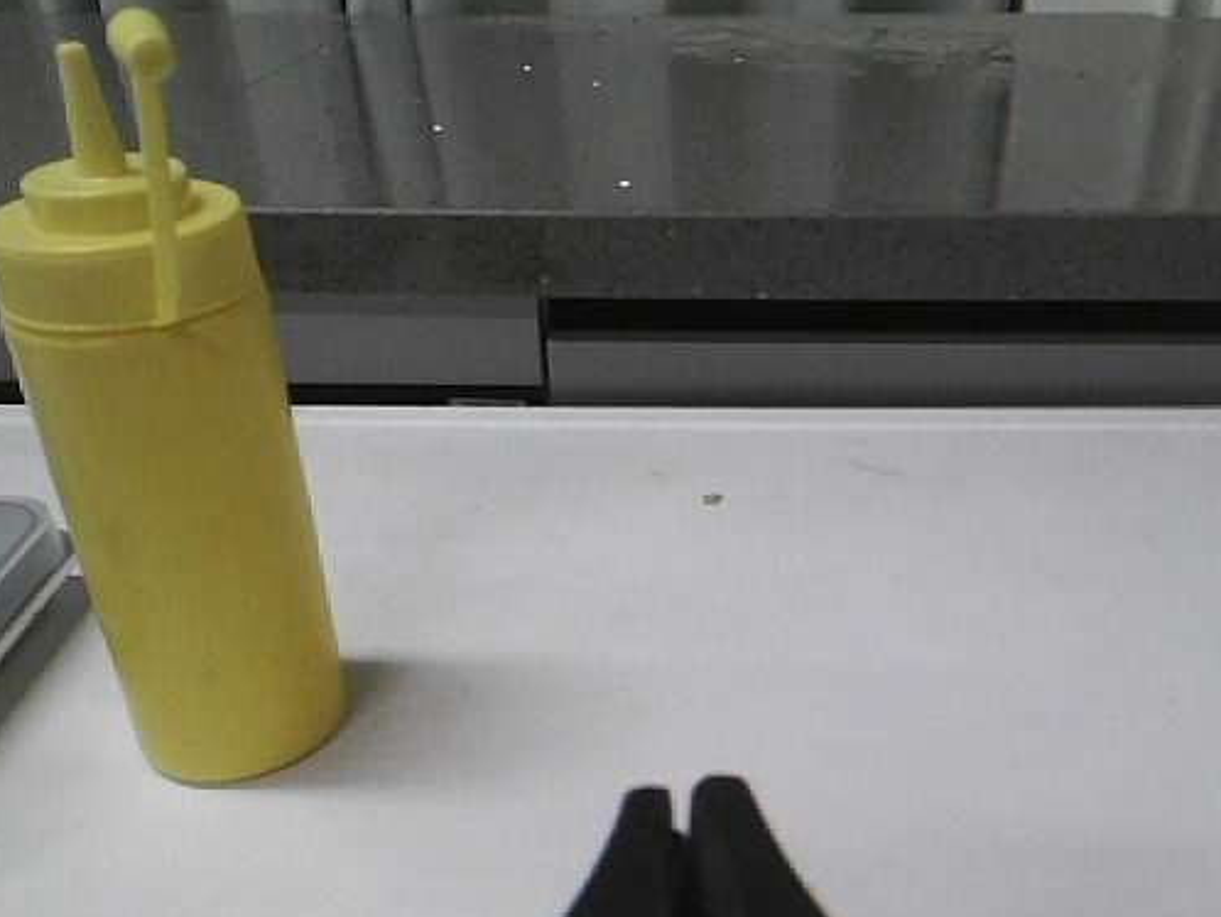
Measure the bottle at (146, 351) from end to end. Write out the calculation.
Actual size ~ 19.9 cm
Edges: (60, 44), (264, 771)
Size in the image = sqrt((264 - 60)**2 + (771 - 44)**2) = 755 px
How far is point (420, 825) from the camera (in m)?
0.345
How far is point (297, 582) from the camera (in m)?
0.346
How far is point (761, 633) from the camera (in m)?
0.425
